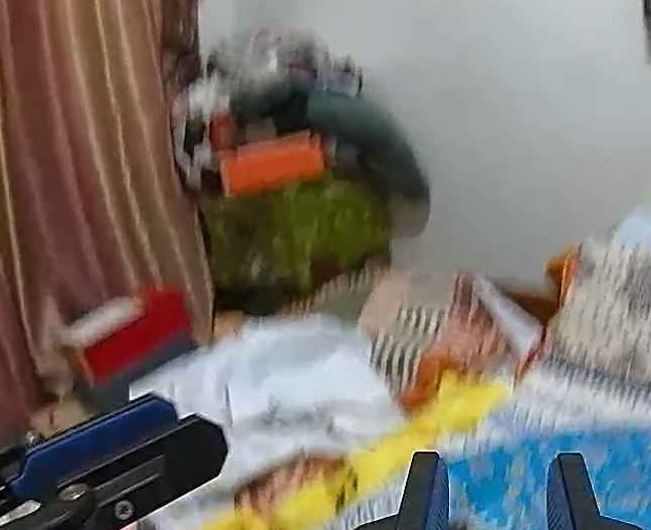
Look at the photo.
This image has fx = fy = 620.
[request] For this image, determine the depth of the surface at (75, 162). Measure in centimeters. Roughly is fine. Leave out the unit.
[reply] 177
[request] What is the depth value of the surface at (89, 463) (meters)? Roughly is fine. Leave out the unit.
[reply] 0.15
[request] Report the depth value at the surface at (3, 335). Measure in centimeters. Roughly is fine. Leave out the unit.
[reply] 158
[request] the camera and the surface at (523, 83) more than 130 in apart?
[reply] no
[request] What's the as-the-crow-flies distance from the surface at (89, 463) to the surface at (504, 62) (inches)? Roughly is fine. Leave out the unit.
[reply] 66
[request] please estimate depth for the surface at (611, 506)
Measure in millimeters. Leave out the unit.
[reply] 400
